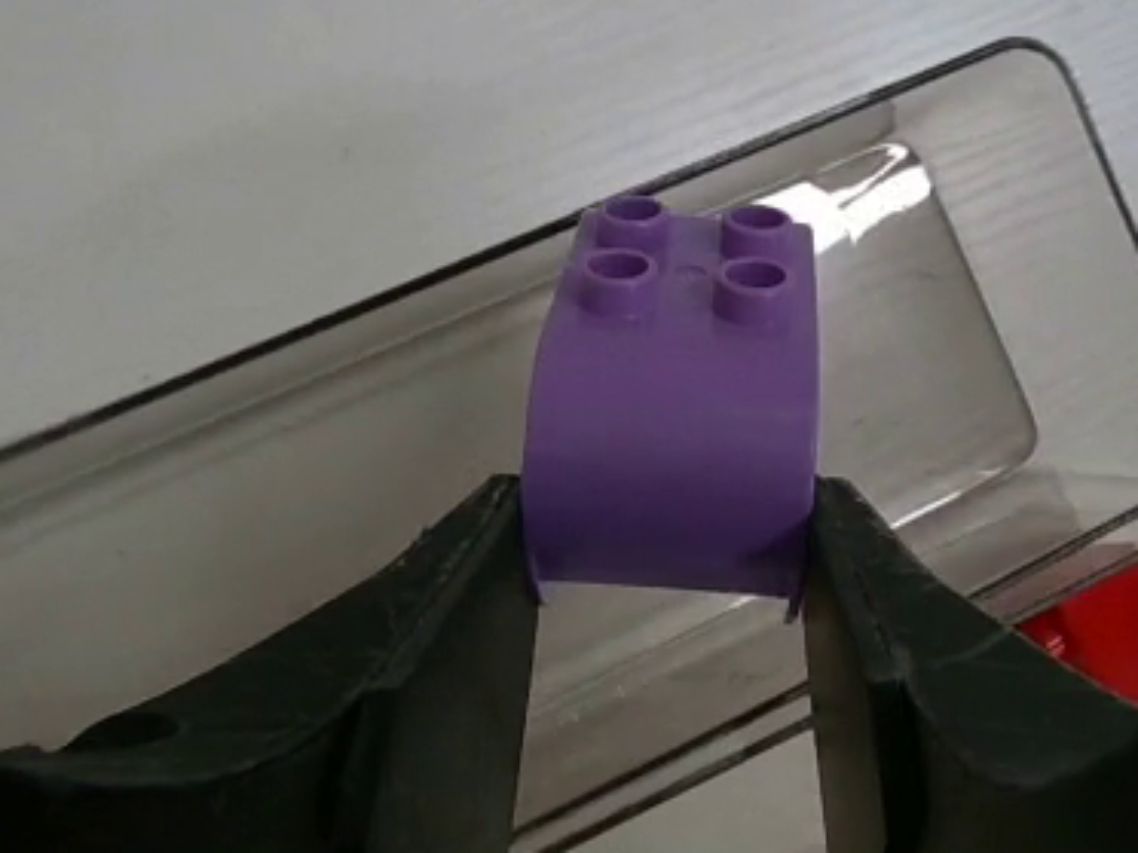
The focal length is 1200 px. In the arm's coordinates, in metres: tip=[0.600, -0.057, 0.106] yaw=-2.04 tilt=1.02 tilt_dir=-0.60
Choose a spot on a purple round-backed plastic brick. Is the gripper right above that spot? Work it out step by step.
Purple round-backed plastic brick: at (674, 408)
Going straight down, the gripper lands at: (665, 502)
Offset right in the image ~ -0.002 m
Offset up in the image ~ 0.010 m
Image right, in the arm's axes = (cos(yaw), sin(yaw)) = (cos(-2.04), sin(-2.04)) = (-0.452, -0.892)
Image up, in the arm's axes = (-sin(yaw), cos(yaw)) = (0.892, -0.452)
Move = offset right * image right + offset up * image up = -0.002 * (-0.452, -0.892) + 0.010 * (0.892, -0.452) = (0.010, -0.003) m
Target = tip + move = (0.600, -0.057) + (0.010, -0.003) = (0.610, -0.060) m
Length of the move = sqrt(0.010**2 + (-0.003)**2) = 0.010 m
Lined up (within 0.02 m)? 0.010 < 0.02, so yes
